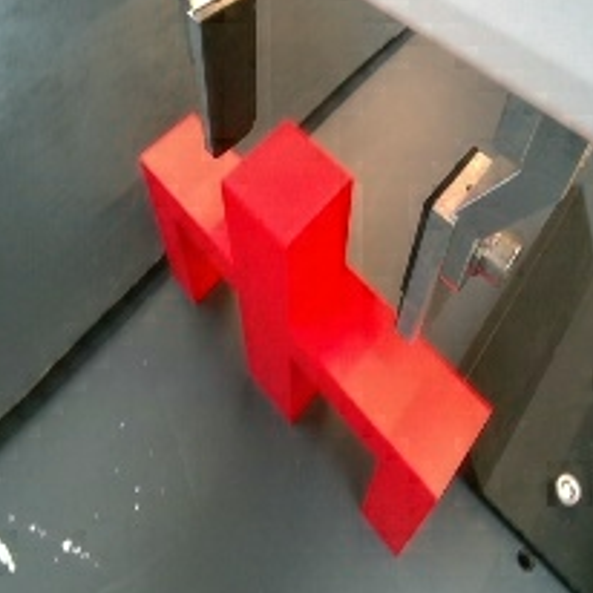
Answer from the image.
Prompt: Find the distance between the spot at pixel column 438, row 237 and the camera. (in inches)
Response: I'd say 4.5 inches.

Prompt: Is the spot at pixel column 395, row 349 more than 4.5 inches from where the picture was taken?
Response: yep

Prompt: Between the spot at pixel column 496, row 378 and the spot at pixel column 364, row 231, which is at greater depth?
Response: The spot at pixel column 364, row 231 sits farther back.

